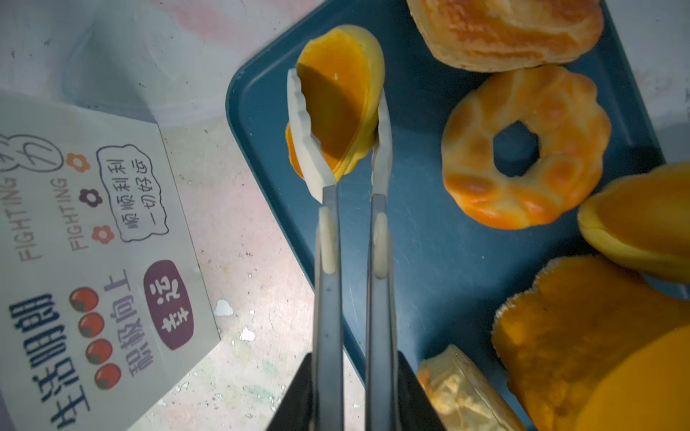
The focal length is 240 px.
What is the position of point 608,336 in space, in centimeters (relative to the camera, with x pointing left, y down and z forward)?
(-13.1, 5.2, 12.3)

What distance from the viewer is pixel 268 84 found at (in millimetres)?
203

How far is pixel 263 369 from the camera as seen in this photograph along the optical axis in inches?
9.96

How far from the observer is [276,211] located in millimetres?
212

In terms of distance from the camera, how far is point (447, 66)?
18.3cm

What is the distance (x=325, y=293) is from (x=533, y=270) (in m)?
0.196

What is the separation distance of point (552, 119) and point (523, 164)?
0.113 ft

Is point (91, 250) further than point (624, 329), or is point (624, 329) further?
point (91, 250)

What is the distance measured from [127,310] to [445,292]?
0.796 ft

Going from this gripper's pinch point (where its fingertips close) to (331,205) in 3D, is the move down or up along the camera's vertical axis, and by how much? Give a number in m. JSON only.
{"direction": "up", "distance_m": 0.057}

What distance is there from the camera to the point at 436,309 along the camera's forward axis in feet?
0.693

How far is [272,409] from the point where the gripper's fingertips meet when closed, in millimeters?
228

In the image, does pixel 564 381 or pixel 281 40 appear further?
pixel 281 40

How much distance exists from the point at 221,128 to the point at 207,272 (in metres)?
0.131

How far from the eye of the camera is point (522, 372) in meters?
0.158

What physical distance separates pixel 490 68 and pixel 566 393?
17.3 centimetres

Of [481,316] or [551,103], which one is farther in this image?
[481,316]

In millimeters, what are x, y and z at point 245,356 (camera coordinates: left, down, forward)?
(110, 128, 254)

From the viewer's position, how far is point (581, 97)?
0.155 meters

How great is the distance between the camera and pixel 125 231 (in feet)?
0.592

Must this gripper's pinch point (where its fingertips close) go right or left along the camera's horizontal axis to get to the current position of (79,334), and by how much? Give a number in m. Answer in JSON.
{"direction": "left", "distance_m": 0.162}

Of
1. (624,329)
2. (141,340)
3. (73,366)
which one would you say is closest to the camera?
(624,329)

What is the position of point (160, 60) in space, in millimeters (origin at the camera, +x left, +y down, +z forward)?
(169, -138, 216)

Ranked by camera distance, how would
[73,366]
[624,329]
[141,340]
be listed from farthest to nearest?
[141,340], [73,366], [624,329]

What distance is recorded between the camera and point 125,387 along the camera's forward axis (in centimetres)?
16.3

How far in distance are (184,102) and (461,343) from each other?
1.044 feet

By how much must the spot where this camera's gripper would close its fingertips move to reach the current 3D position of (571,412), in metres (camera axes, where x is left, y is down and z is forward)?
(-0.110, 0.036, 0.025)
